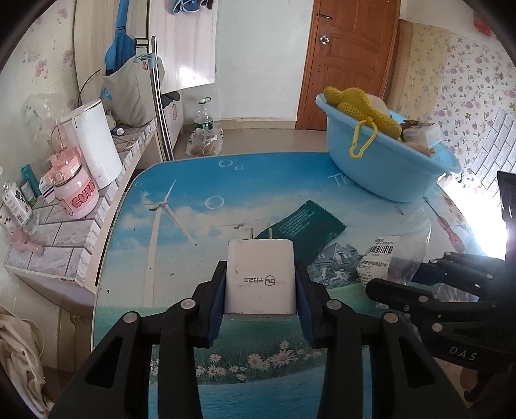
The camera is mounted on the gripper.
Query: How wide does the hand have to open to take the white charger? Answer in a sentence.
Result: A grasp on the white charger requires a jaw opening of about 3.7 centimetres.
